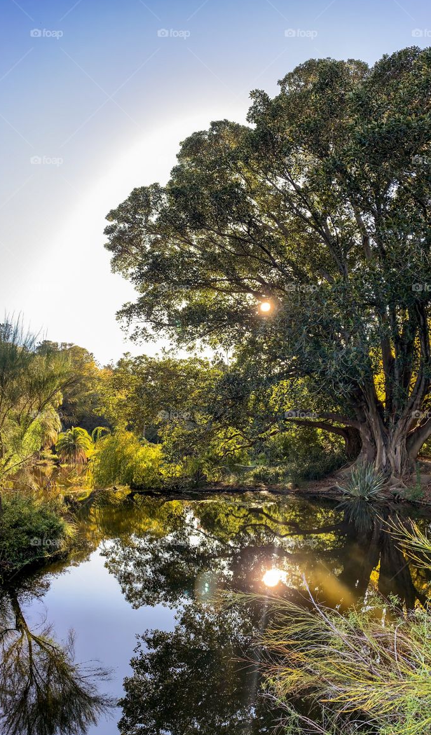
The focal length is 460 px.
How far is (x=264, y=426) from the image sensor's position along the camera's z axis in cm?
1389

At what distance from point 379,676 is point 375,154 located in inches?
413

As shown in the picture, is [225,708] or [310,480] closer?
[225,708]

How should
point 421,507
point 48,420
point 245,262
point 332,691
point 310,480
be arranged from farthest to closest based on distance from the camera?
point 310,480 > point 245,262 > point 421,507 > point 48,420 > point 332,691

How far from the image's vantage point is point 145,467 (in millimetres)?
19003

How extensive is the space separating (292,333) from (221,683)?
974 cm

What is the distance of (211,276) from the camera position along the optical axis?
15.7 m

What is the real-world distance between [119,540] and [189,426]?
4.62 meters

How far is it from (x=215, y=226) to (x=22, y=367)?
25.1 feet

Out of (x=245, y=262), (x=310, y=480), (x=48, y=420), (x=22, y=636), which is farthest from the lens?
(x=310, y=480)

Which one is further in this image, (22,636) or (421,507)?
(421,507)

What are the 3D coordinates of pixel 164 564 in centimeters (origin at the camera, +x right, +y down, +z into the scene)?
(-91, 355, 818)

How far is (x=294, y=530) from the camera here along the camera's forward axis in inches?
421

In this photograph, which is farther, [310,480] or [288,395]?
[310,480]

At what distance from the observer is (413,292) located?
1139cm

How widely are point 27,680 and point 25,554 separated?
4416mm

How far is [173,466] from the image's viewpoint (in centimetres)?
1580

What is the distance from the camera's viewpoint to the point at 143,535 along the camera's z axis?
35.0ft

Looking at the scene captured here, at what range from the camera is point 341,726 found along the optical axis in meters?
3.26

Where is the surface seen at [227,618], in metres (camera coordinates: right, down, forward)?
(0.15, 3.09, 5.55)

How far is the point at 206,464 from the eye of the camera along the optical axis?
714 inches

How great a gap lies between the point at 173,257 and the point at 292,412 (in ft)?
20.6

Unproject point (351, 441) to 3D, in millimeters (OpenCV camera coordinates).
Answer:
(5482, 2982, 18249)
